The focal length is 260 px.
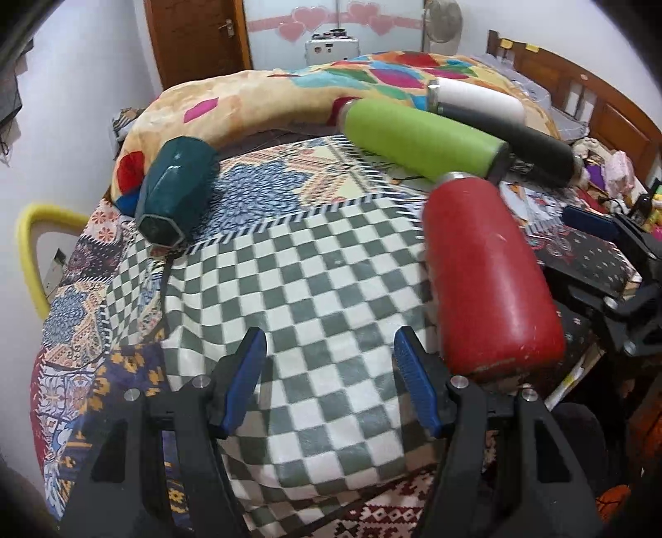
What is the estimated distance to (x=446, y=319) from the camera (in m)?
0.098

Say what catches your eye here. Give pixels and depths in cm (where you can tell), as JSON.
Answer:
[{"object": "bed", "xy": [323, 264], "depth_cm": 16.8}, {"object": "wooden headboard", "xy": [579, 91]}]

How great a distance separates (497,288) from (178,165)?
0.748 ft

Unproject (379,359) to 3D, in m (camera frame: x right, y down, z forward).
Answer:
(0.025, 0.048, 0.125)

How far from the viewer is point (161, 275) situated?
156mm

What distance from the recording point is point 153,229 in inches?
6.41

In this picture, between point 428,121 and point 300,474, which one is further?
point 428,121

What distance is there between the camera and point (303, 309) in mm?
148

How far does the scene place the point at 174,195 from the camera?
0.535ft

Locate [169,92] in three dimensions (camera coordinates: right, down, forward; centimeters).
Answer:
(-48.6, -51.9, 50.8)

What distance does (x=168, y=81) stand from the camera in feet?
5.270

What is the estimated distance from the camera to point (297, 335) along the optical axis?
13.8cm

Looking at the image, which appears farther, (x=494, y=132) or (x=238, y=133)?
(x=238, y=133)

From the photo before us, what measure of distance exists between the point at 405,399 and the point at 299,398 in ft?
0.173

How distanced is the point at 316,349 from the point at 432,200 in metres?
0.104

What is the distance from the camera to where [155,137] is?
0.441 meters

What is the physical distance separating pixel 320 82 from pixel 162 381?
1.927 ft

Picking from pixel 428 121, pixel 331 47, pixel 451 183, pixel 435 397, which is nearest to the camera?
pixel 435 397
